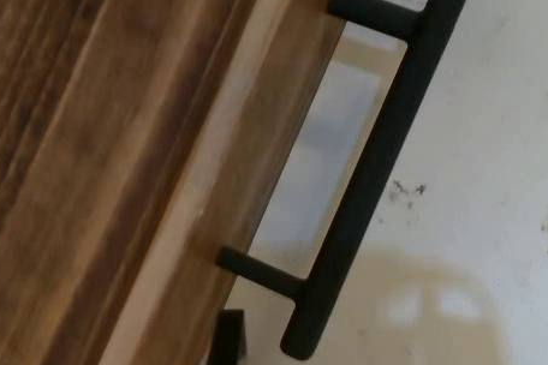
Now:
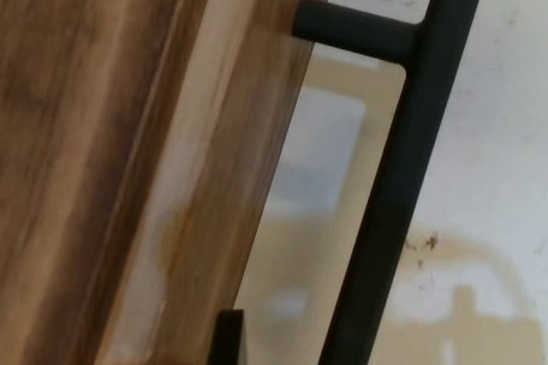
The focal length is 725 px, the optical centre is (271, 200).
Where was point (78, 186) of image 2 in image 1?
[169, 88]
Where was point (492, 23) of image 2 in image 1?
[486, 24]
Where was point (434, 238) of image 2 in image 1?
[423, 186]
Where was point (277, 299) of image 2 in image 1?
[295, 224]
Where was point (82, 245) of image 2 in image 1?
[167, 127]
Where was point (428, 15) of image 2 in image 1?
[427, 6]
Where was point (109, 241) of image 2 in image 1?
[185, 127]
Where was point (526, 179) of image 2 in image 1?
[500, 147]
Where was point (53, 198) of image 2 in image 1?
[151, 94]
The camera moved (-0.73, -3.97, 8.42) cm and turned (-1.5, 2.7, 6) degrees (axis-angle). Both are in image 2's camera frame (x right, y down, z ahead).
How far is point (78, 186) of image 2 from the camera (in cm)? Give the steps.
Same point in image 1: (169, 88)
Lens distortion: small
With the camera's turn undone = (169, 88) rotated by (1.5, -2.7, -6) degrees = (121, 81)
Parallax in y = 81 - 186 = -105 px
Pixels from centre = 81 - 200 = -119 px
Depth = (focal length * move down - pixels from centre * move ahead) / parallax = (725 * (-3.97) - (-119) * 8.42) / (-105) = (-2878.25 - (-1001.98)) / (-105) = -1876.27 / (-105) = 17.9 cm
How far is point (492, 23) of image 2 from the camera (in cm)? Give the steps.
Same point in image 1: (486, 24)
Lens distortion: small
With the camera's turn undone = (486, 24) rotated by (1.5, -2.7, -6) degrees = (430, -14)
Parallax in x = 430 - 492 = -62 px
Pixels from centre = 430 - 271 = 159 px
Depth = (focal length * move right - pixels from centre * move ahead) / parallax = (725 * (-0.73) - 159 * 8.42) / (-62) = (-529.25 - 1338.78) / (-62) = -1868.03 / (-62) = 30.1 cm
